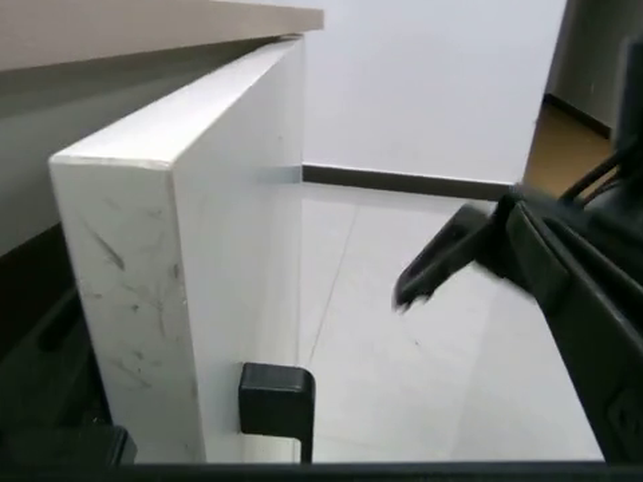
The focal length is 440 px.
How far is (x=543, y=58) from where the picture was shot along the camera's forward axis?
5.210 ft

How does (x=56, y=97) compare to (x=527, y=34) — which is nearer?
(x=56, y=97)

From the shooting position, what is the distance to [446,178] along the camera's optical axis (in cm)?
179.4

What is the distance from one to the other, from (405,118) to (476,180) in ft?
1.314

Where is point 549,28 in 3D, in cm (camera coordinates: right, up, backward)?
(79.3, 73.7, -153.4)

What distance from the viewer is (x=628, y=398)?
86 millimetres

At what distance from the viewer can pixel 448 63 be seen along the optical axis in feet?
5.221

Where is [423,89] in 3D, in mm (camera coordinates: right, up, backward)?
(378, 561, -1631)

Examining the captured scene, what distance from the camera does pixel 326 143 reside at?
168.4 centimetres

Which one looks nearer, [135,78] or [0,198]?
[0,198]

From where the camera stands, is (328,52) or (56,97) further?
(328,52)

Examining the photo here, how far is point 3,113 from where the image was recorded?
135mm

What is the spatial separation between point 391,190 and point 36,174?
1.648m

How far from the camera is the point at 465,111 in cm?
167.6

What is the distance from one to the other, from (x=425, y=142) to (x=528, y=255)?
1685 millimetres

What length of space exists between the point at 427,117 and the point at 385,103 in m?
0.174

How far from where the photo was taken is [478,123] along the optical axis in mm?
1699
